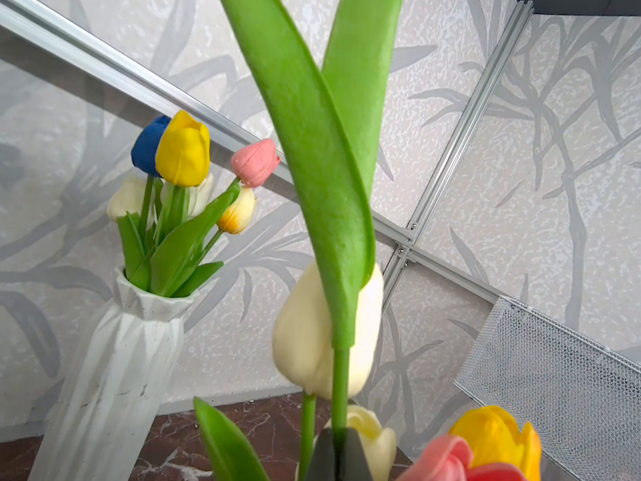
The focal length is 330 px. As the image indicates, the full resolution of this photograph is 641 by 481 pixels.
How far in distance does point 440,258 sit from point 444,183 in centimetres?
17.1

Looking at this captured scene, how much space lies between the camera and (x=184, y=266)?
0.950ft

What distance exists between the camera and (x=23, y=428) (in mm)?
406

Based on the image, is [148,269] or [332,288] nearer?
[332,288]

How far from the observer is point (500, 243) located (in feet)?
2.31

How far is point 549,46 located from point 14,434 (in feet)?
3.61

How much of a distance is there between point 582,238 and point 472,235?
204mm

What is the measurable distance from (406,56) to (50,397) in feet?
2.36

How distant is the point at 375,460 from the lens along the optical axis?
111mm

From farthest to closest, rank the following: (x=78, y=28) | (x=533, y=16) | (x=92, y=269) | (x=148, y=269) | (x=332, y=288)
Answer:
(x=533, y=16), (x=92, y=269), (x=78, y=28), (x=148, y=269), (x=332, y=288)

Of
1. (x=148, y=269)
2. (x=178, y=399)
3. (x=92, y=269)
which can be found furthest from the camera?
(x=178, y=399)

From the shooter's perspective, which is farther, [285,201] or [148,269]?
[285,201]

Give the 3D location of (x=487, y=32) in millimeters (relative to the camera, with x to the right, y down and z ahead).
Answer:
(368, -425, 734)

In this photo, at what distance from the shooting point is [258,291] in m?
0.60

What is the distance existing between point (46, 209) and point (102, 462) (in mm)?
240

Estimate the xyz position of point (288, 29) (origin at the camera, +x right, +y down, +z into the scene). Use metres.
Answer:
(-0.007, -0.042, 0.075)

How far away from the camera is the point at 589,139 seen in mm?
642

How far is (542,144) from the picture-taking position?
69.4cm

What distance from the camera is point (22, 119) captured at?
32.7 centimetres

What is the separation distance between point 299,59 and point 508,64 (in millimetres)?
903

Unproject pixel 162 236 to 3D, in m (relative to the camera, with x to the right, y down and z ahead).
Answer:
(-0.122, -0.002, 0.267)

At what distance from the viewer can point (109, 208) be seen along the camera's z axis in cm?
28.3
